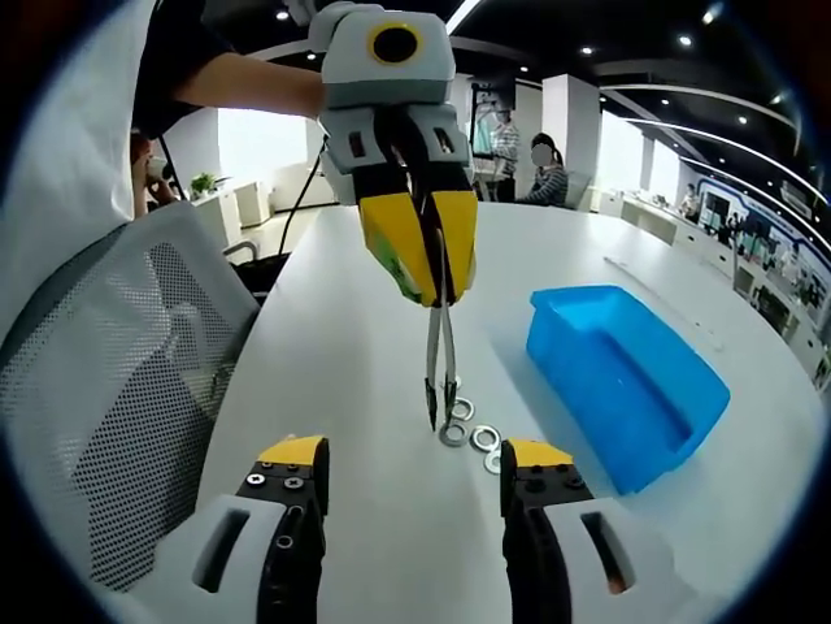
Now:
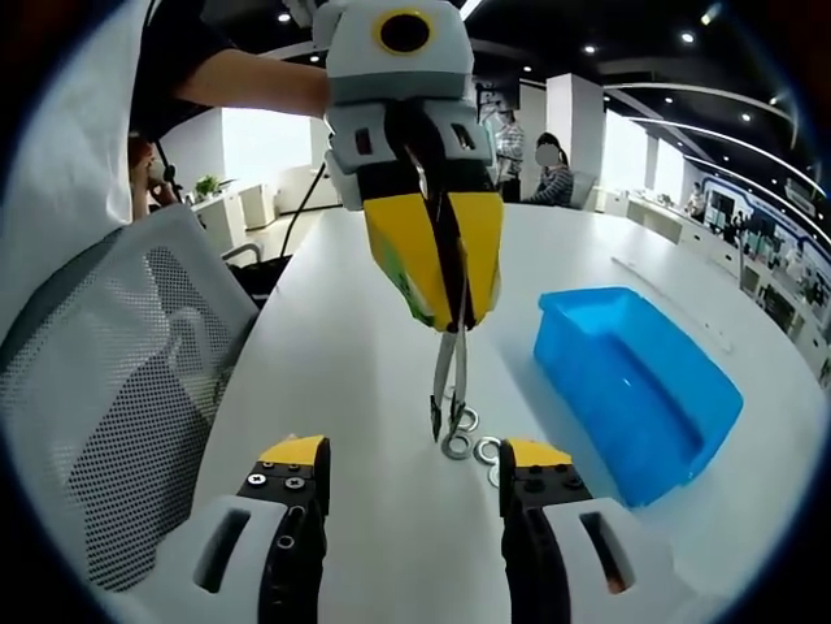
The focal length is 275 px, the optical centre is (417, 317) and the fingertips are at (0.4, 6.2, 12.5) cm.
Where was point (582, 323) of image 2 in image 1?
[572, 319]
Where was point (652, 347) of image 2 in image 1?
[641, 343]
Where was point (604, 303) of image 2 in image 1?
[594, 300]
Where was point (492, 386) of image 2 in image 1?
[488, 380]
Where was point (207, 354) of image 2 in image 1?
[205, 349]
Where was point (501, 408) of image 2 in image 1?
[497, 401]
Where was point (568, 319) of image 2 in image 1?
[558, 315]
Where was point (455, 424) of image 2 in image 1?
[449, 409]
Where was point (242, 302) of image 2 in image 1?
[243, 298]
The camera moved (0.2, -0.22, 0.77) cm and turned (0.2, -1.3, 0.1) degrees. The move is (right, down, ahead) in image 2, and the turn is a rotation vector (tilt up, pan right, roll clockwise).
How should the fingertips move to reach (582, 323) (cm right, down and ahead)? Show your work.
Same point in image 1: (572, 319)
Lens distortion: too large to triangulate
Depth by eye ≈ 20.9 cm
Right of the camera ≈ 14.4 cm
Down from the camera ≈ 0.4 cm
Offset = (right, down, depth) − fingertips = (14.4, 0.4, 20.9) − (0.4, 6.2, 12.5) = (14.0, -5.8, 8.4) cm
Between the fingers? no
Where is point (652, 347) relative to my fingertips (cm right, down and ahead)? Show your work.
Same point in image 1: (641, 343)
Lens distortion: too large to triangulate
Depth by eye ≈ 17.9 cm
Right of the camera ≈ 21.2 cm
Down from the camera ≈ 2.7 cm
Offset = (right, down, depth) − fingertips = (21.2, 2.7, 17.9) − (0.4, 6.2, 12.5) = (20.8, -3.5, 5.4) cm
Between the fingers? no
